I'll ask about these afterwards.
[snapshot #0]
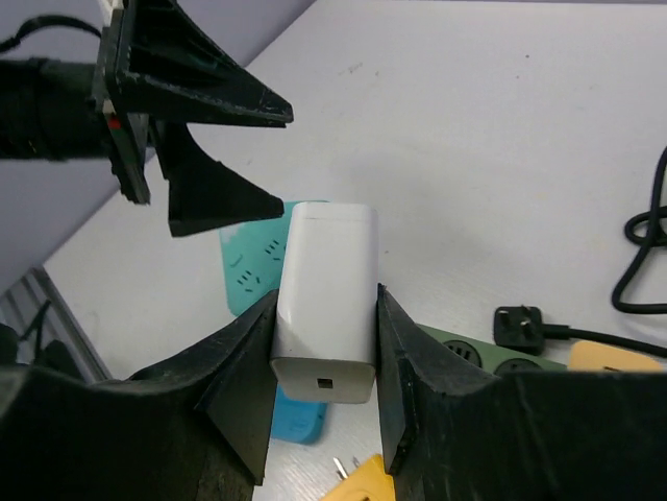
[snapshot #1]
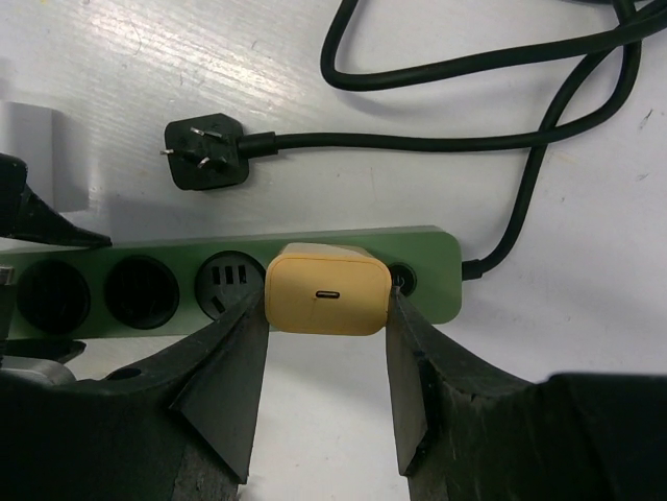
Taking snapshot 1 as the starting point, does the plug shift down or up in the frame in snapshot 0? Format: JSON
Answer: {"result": "down"}
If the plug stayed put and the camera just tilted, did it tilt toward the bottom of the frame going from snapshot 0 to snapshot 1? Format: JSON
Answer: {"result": "yes"}
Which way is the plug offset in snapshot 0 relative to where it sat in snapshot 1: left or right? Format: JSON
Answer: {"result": "right"}
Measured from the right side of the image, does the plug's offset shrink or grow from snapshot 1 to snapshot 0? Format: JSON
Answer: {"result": "shrink"}
